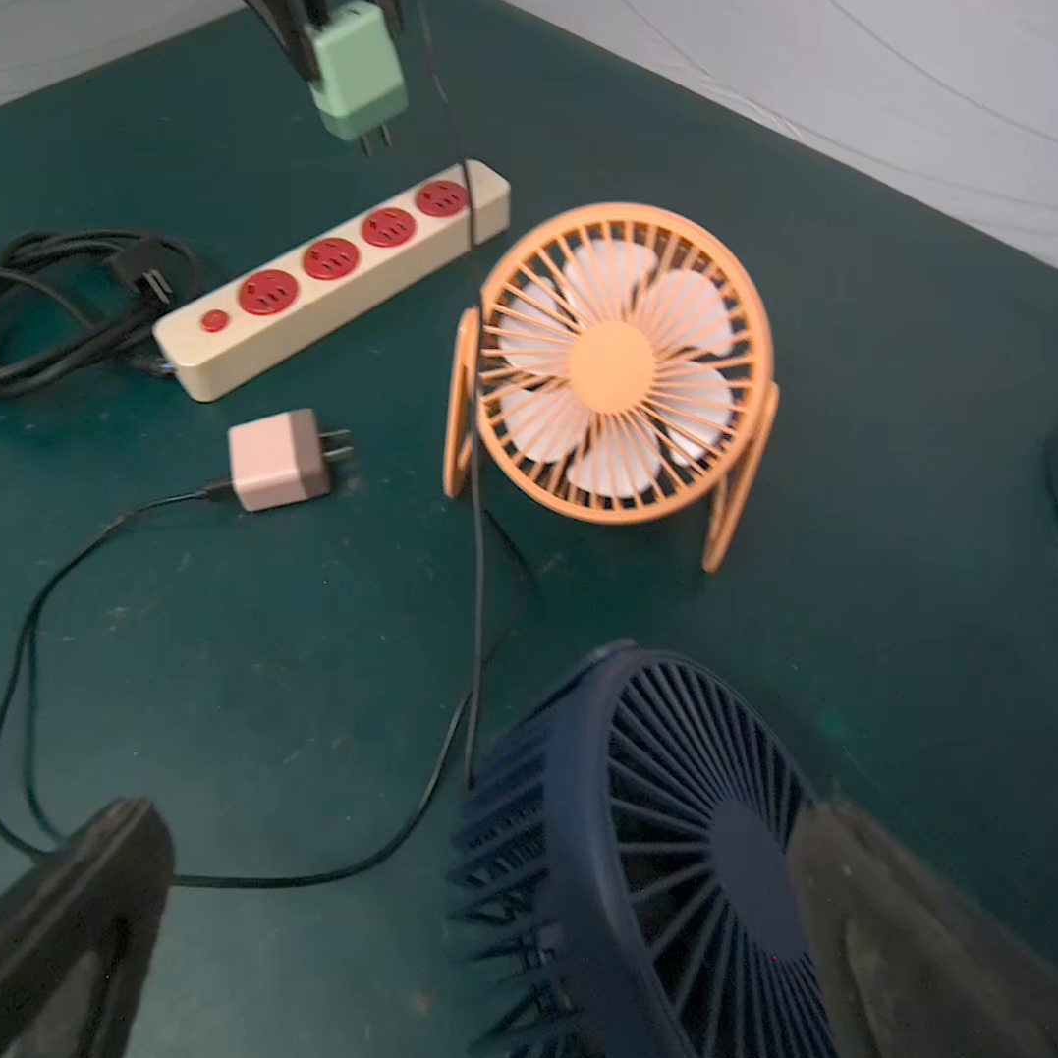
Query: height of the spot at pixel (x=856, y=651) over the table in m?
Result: ~0.000 metres
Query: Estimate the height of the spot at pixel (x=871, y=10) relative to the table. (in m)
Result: ~0.105 metres
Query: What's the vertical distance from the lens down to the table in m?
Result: ~0.303 metres
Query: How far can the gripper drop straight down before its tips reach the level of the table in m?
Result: ~0.197 metres
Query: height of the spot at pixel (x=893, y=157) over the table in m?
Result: ~0.025 metres
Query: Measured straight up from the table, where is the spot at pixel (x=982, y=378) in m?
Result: ~0.000 metres
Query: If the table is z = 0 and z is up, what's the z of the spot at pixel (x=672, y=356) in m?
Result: ~0.091 metres
